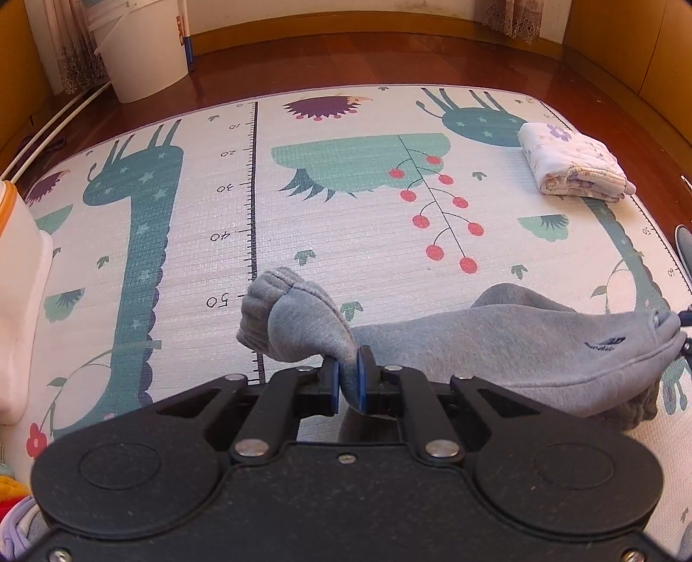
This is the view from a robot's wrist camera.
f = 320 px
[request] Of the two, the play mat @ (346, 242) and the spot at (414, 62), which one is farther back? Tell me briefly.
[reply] The spot at (414, 62) sits farther back.
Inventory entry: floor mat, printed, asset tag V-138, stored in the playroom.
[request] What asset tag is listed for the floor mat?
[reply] The floor mat's asset tag is V-138.
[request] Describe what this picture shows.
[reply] A black gripper holds one end of a grey garment over a mat printed with animals and plants, with a folded cloth and a bucket farther back.
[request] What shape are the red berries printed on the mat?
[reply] Round
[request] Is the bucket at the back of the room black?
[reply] No, it's white.
